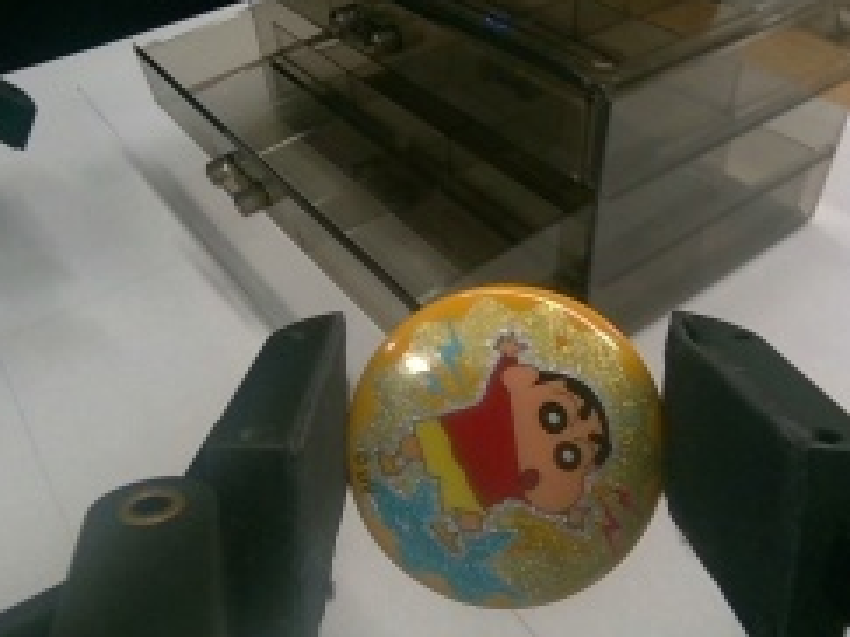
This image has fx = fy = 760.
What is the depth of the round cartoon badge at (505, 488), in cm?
9.1
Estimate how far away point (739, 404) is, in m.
0.080
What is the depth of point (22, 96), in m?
0.306
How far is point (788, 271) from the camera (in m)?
0.291
